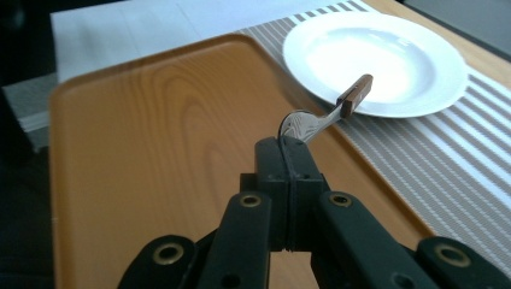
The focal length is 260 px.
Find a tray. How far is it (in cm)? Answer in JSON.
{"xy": [162, 119], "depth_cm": 29.0}
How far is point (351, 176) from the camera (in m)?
0.244
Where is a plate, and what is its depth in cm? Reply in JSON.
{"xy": [345, 45], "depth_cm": 36.4}
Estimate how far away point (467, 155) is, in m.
0.263
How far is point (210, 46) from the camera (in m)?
0.374
